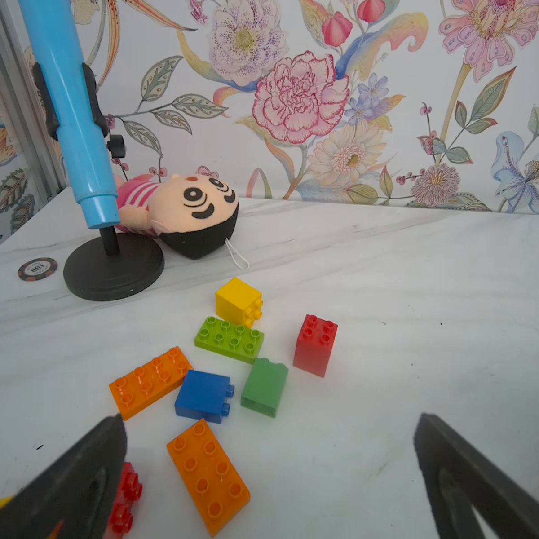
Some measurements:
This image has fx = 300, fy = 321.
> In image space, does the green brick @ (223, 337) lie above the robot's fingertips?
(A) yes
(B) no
A
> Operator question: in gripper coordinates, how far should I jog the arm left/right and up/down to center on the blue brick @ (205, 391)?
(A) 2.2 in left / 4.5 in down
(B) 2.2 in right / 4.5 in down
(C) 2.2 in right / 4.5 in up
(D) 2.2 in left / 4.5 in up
A
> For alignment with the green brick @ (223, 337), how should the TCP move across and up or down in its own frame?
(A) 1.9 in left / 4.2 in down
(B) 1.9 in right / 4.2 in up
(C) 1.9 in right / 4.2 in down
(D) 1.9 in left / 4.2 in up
A
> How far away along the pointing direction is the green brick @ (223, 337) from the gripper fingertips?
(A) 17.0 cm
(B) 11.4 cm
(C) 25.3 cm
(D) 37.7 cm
A
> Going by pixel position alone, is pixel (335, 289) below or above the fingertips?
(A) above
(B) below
A
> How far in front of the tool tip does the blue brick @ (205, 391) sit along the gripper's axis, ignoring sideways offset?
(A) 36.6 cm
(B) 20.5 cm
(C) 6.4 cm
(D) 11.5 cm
D
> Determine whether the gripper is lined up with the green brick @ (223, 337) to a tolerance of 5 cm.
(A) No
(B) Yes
A
